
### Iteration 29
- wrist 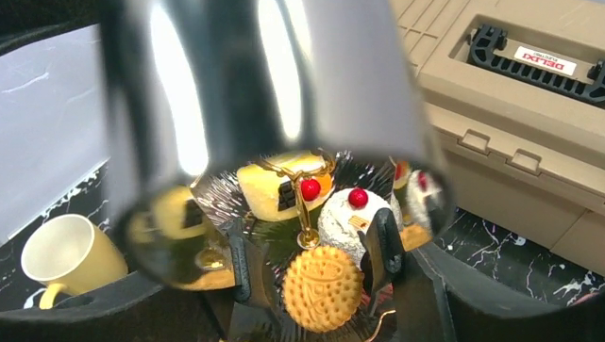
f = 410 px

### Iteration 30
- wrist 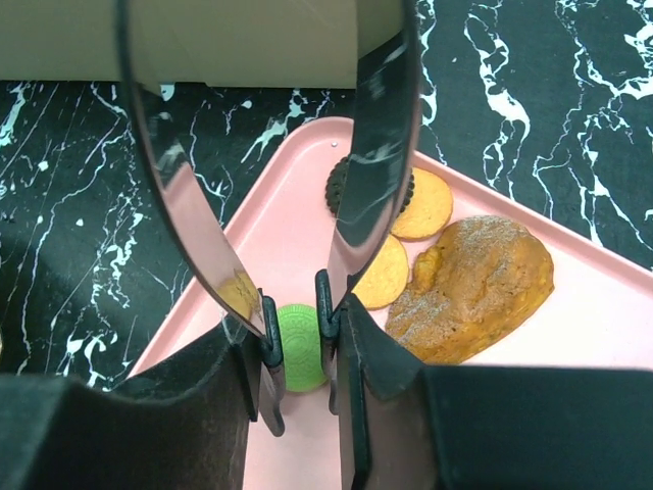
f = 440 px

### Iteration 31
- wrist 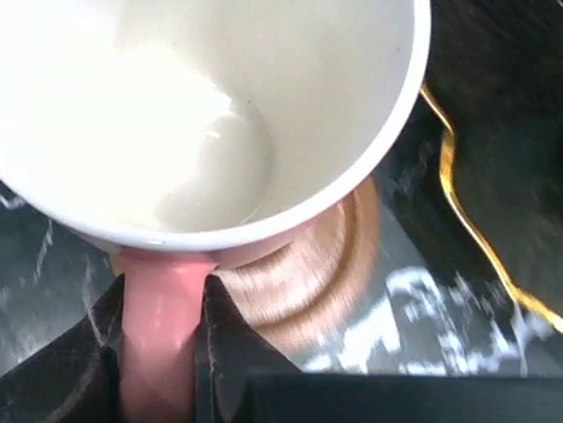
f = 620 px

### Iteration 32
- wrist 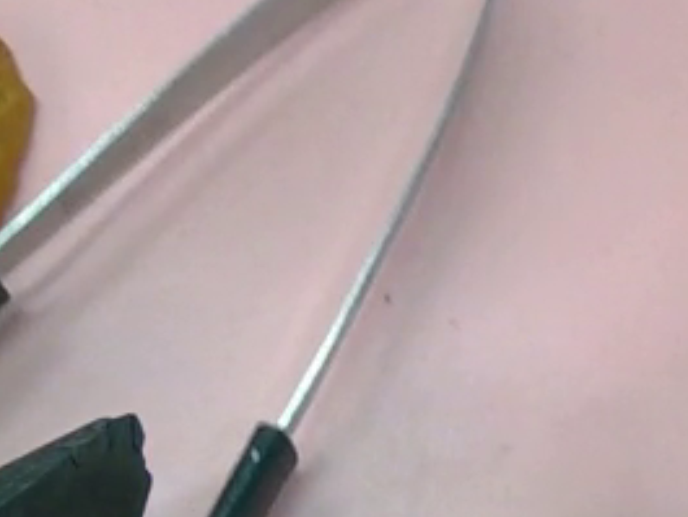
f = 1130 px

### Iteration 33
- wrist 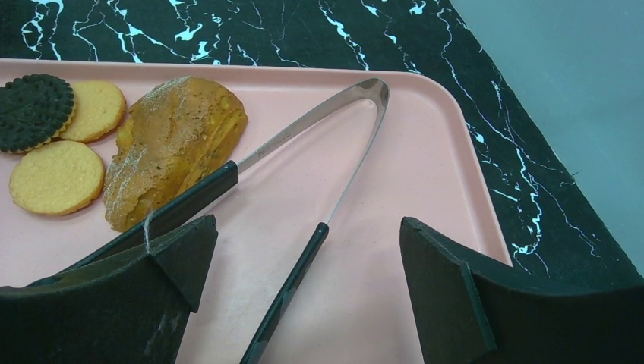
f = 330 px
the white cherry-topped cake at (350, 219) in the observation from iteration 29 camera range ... 258 millimetres
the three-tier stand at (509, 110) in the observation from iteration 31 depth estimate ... 280 millimetres
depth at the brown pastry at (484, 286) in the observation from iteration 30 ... 215 millimetres
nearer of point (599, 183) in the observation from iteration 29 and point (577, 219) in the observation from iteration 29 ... point (599, 183) in the observation from iteration 29
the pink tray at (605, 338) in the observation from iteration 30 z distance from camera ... 226 millimetres
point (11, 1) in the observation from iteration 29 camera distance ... 136 millimetres
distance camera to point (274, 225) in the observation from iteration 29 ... 271 millimetres
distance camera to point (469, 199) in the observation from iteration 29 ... 496 millimetres
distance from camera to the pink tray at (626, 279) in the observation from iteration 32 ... 204 millimetres
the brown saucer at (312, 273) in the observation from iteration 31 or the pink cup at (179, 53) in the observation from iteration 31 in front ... the pink cup
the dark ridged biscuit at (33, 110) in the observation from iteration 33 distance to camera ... 174 millimetres
